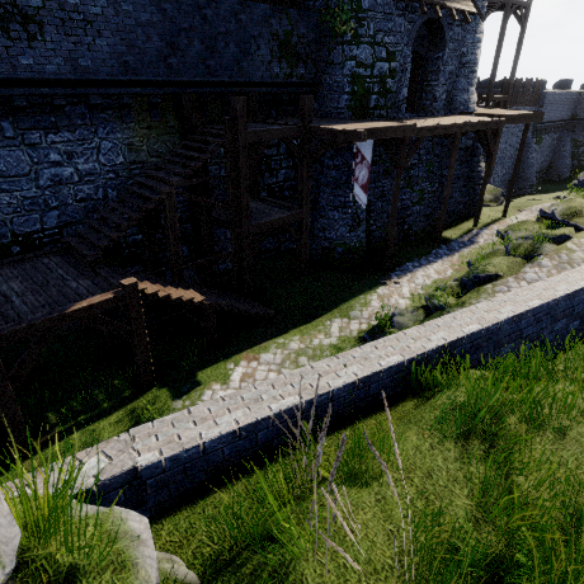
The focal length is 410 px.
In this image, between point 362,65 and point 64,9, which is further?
point 362,65

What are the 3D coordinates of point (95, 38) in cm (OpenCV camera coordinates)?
(-561, -725, 1150)

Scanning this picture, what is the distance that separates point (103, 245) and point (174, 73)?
670 centimetres

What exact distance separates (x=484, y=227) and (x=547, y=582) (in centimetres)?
2236

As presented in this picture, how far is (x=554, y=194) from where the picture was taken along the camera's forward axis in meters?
36.2

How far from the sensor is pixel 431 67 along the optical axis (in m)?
20.4

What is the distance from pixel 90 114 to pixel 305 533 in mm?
13356

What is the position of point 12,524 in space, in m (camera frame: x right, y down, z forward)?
(-1.73, 1.44, 2.54)

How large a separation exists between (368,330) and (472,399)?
892 cm

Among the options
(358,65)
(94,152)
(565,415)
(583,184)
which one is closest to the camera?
(565,415)

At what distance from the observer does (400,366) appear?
5065 millimetres

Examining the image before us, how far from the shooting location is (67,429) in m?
9.66

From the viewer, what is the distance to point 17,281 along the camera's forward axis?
32.7 ft

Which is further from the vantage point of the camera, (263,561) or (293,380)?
(293,380)

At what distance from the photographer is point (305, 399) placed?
4.41 m

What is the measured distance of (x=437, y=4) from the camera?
56.2 ft

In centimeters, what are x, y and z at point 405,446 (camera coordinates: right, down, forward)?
(108, 146, 387)

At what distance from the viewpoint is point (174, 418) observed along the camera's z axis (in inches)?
163

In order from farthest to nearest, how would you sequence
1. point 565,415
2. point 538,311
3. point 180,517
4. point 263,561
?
point 538,311 → point 565,415 → point 180,517 → point 263,561

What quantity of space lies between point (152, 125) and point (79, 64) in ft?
9.59

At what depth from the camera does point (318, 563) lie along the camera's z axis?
293 centimetres

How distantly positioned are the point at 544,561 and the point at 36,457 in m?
9.77

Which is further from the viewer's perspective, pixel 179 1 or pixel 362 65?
pixel 362 65
